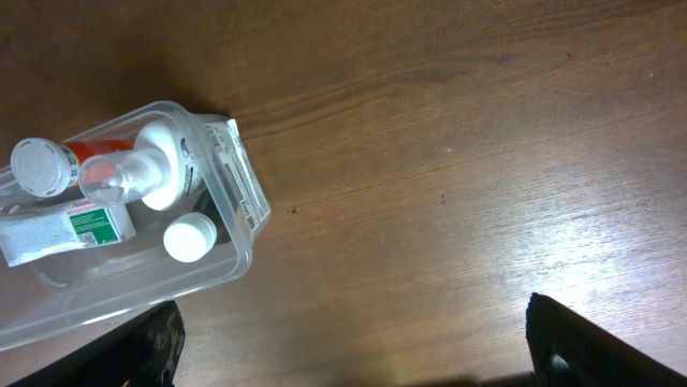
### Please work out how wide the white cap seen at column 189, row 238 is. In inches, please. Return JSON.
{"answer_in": 1.3}

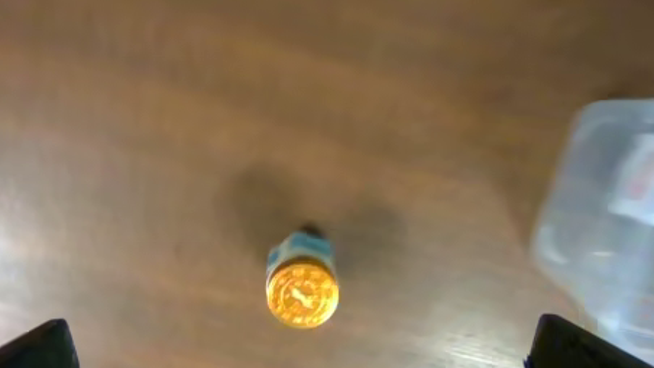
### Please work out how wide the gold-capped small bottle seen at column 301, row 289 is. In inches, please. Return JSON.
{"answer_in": 1.4}

